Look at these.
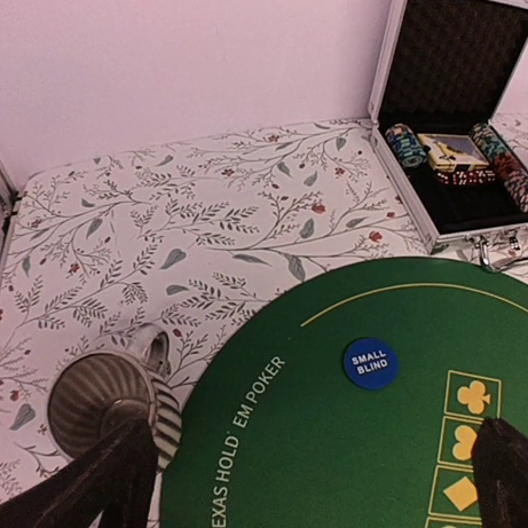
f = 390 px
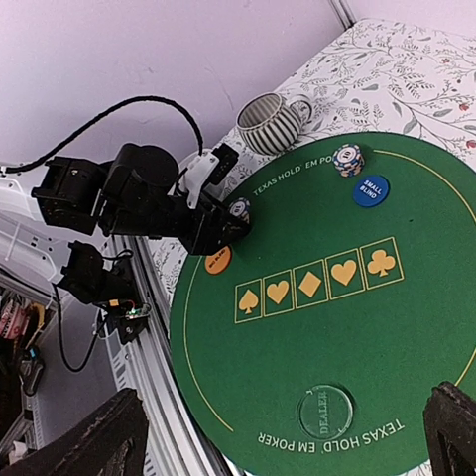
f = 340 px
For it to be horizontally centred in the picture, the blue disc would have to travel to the left.
